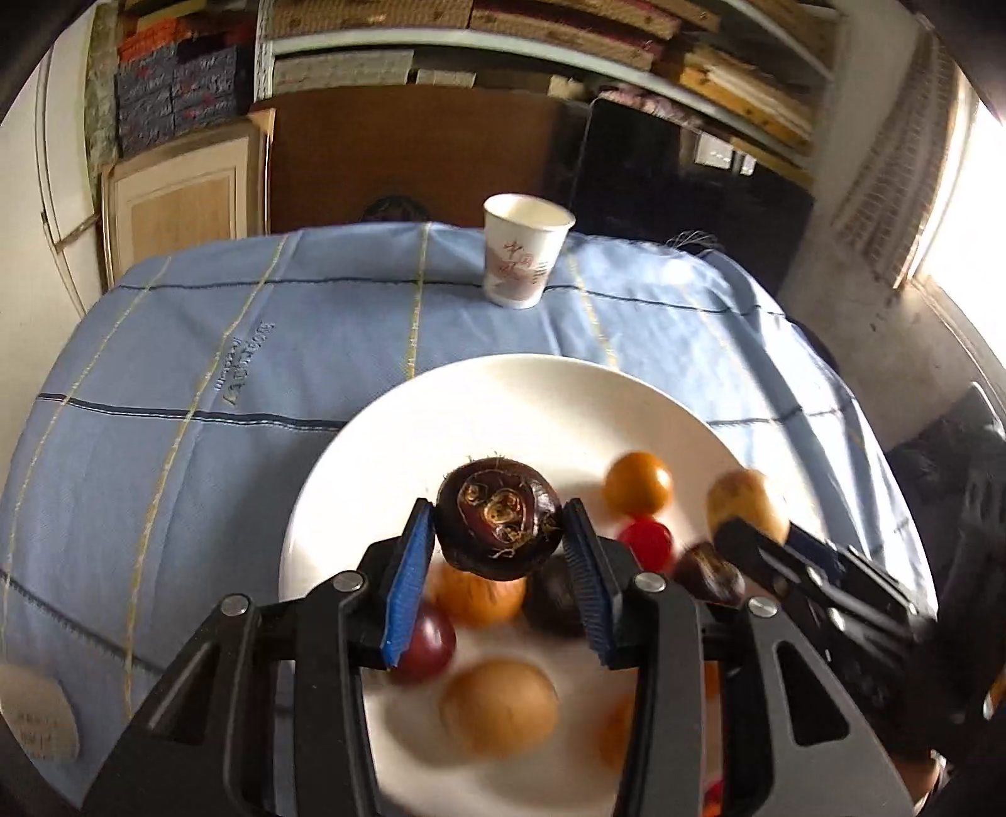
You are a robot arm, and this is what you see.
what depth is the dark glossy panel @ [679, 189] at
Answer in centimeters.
The distance between the lens and the dark glossy panel @ [679, 189] is 93.4 centimeters.

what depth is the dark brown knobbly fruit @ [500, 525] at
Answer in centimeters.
The distance between the lens and the dark brown knobbly fruit @ [500, 525] is 10.9 centimeters.

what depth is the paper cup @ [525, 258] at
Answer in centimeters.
The distance between the lens and the paper cup @ [525, 258] is 28.8 centimeters.

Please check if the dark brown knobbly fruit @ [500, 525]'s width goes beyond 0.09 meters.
Nope

